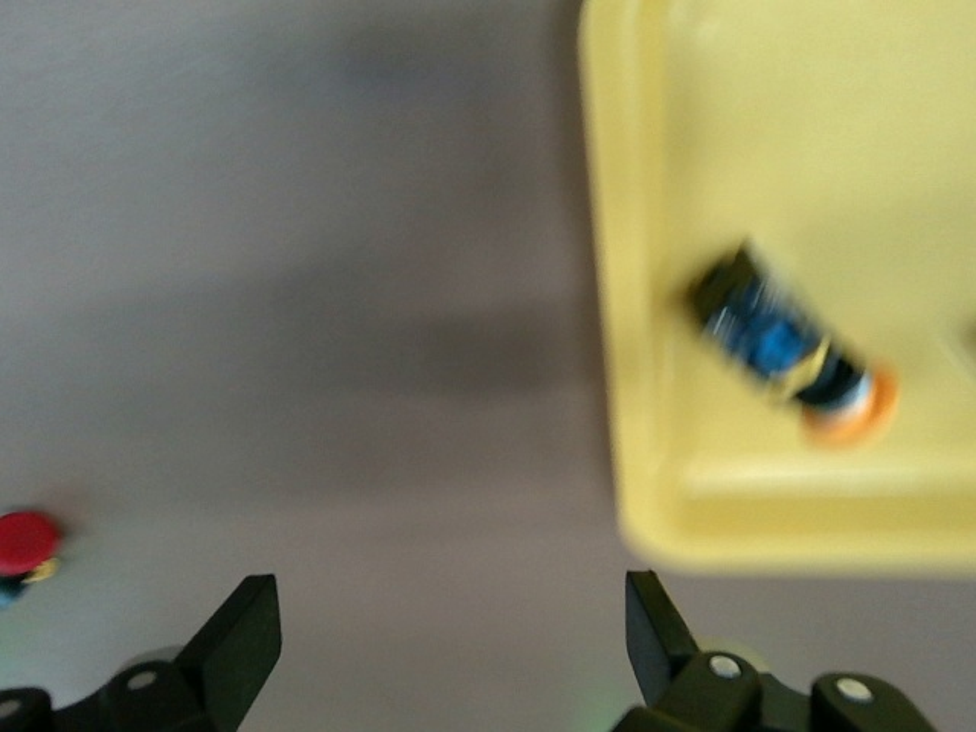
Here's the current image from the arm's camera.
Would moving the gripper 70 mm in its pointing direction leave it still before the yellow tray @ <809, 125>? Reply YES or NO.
NO

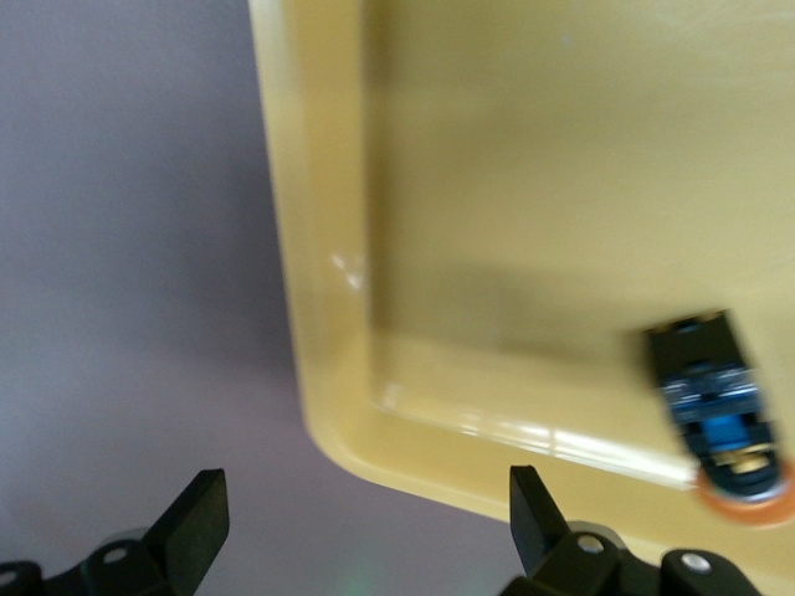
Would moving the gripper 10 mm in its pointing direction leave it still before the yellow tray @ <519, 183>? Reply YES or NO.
YES

